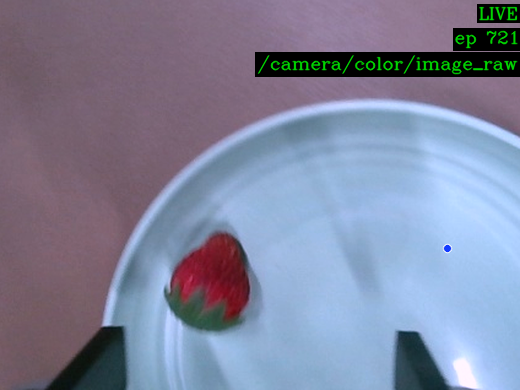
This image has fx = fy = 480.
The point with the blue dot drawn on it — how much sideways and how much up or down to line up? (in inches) right: 2.7 and up: 1.4
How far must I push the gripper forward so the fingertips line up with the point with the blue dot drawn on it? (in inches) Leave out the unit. 0.7
